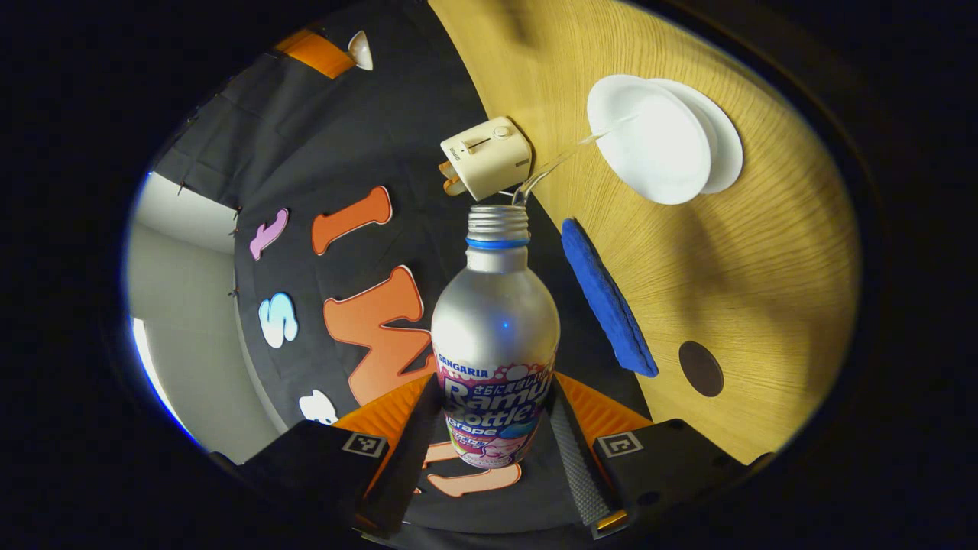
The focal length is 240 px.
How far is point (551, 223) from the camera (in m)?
0.556
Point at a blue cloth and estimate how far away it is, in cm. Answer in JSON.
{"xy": [613, 312], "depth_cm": 37.5}
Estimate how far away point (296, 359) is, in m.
0.498
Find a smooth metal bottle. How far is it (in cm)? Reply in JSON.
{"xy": [493, 319], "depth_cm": 9.0}
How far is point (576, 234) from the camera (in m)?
0.410
